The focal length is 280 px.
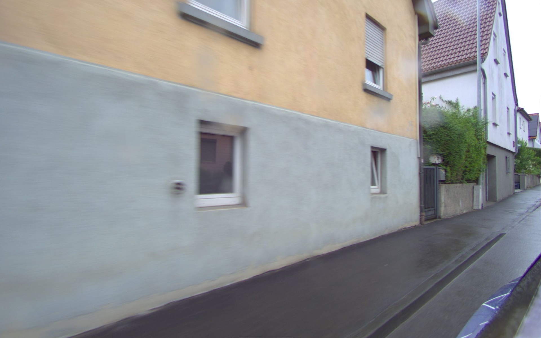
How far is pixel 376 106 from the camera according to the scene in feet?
18.2

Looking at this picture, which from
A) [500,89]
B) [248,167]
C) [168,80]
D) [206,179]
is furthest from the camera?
[500,89]

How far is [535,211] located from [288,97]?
1113cm

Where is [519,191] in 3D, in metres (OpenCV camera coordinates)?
(14.55, 1.45, 16.14)

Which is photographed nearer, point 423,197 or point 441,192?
point 423,197

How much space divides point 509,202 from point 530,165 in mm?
15133

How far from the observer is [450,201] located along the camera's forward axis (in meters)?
8.23

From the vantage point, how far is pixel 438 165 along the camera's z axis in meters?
8.29

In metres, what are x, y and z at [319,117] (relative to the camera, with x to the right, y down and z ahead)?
(0.81, -0.72, 4.33)

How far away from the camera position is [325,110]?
14.8 feet

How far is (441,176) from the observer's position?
25.8 ft

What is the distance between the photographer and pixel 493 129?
38.6ft

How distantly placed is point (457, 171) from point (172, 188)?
8848mm

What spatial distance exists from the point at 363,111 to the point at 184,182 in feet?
12.4

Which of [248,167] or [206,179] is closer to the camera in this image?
[206,179]

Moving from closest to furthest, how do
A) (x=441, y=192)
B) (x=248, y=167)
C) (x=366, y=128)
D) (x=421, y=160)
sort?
(x=248, y=167), (x=366, y=128), (x=421, y=160), (x=441, y=192)

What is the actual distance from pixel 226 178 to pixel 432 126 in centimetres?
728

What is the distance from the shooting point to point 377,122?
220 inches

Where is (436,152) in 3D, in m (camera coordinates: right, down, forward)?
(4.96, -0.37, 8.19)

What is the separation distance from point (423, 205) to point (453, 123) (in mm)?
2675

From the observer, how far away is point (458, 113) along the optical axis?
10.7 m

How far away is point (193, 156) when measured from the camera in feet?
9.61
